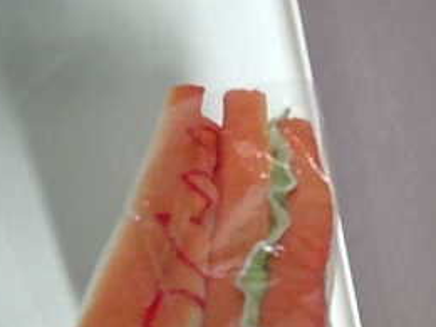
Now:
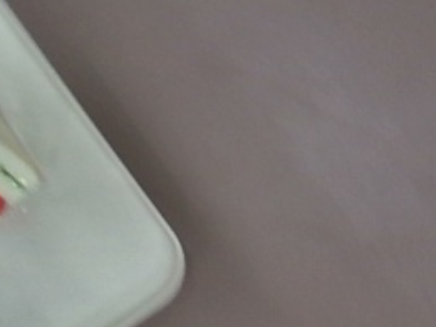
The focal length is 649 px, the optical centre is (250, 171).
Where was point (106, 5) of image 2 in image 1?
[412, 98]
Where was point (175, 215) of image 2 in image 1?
out of view
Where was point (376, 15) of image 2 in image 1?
out of view
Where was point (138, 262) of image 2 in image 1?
out of view
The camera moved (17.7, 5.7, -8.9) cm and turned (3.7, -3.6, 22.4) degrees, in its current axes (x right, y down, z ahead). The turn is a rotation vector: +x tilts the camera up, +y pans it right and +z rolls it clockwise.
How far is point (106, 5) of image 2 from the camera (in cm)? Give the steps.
In image 1: (412, 98)
Lens distortion: small
Without the rotation = (412, 98) rotated by (-3.7, 3.6, -22.4) degrees = (421, 74)
Parallax in x = 421 − 106 = 315 px
Pixels from centre = 421 − 250 = 171 px
Depth = (focal length × move right − pixels from centre × move ahead) ÷ parallax = (649 × 17.7 − 171 × (-8.9)) ÷ 315 = (11487.3 − (-1521.9)) ÷ 315 = 13009.2 ÷ 315 = 41.3 cm
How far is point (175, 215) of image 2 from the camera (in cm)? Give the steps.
In image 1: out of view, so can't triangulate
Depth ≈ 43.2 cm
